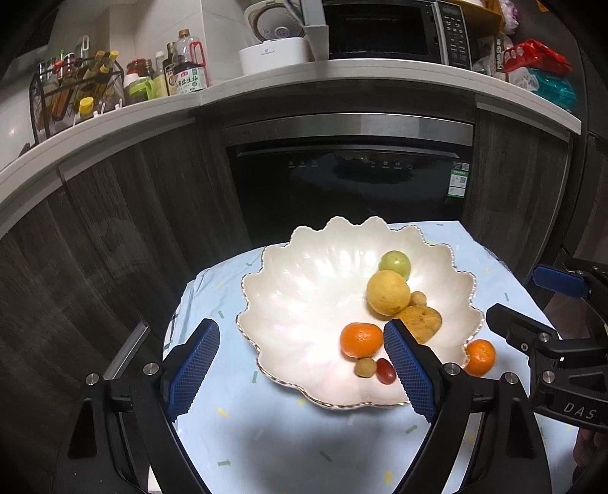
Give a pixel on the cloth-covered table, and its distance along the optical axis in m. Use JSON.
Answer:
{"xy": [304, 437], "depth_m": 0.181}

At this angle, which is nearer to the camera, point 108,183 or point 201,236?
point 108,183

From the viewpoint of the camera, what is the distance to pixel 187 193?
485mm

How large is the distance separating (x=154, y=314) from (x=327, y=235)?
15.48 inches

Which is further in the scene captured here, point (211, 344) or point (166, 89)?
point (166, 89)

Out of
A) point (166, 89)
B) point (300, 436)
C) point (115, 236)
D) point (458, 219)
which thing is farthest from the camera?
point (166, 89)

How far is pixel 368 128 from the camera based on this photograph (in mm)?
411

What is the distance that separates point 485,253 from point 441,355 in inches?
9.94

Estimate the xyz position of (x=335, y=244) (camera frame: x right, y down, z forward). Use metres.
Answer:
(0.053, -0.021, 0.355)

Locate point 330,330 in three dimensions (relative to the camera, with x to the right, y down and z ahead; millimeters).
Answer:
(37, 90, 280)

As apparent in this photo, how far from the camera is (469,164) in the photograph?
1.236ft

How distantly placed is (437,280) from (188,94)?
1.981ft

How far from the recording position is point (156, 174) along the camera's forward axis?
38.7 centimetres

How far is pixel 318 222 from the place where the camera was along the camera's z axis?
60.4cm

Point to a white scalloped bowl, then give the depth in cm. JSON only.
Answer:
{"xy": [300, 289], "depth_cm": 32.3}

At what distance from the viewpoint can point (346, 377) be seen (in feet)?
0.73

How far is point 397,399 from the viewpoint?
0.515 feet

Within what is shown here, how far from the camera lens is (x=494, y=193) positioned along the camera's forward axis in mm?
389

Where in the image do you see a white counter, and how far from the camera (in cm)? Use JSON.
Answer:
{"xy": [342, 69], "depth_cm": 32.4}

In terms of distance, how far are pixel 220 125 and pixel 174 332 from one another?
18.99 inches
